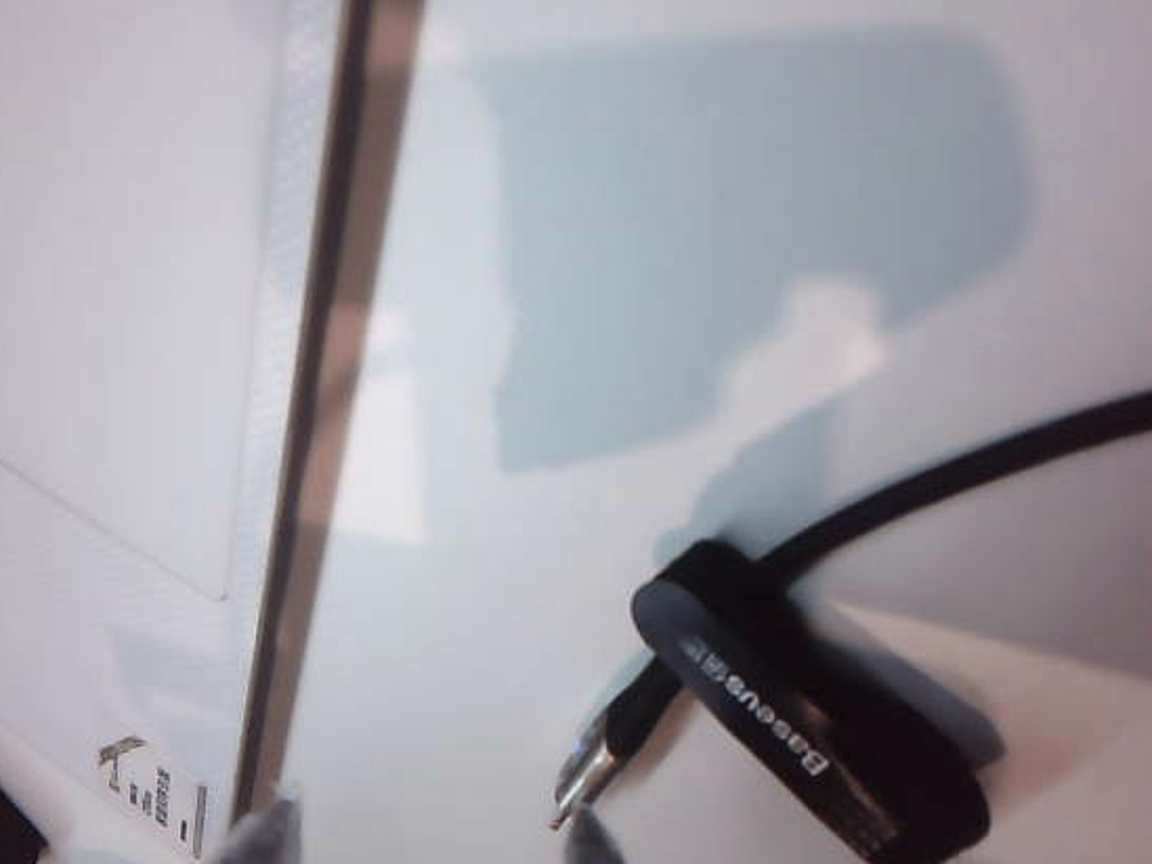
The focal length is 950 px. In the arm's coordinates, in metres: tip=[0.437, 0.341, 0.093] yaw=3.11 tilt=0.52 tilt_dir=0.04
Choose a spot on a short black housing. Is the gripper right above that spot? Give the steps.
Short black housing: at (592, 762)
Going straight down, the gripper lands at: (628, 562)
Error right in the picture ~ 0.002 m
Error up in the picture ~ -0.029 m
Picture right, in the arm's axes = (cos(yaw), sin(yaw)) = (cos(3.11), sin(3.11)) = (-1.000, 0.032)
Picture up, in the arm's axes = (-sin(yaw), cos(yaw)) = (-0.032, -1.000)
Move = error right * picture right + error up * picture up = 0.002 * (-1.000, 0.032) + (-0.029) * (-0.032, -1.000) = (-0.001, 0.029) m
Target = tip + move = (0.437, 0.341) + (-0.001, 0.029) = (0.436, 0.370) m
Distance to move = sqrt((-0.001)**2 + 0.029**2) = 0.029 m
Lined up (within 0.02 m)? 0.029 >= 0.02, so no
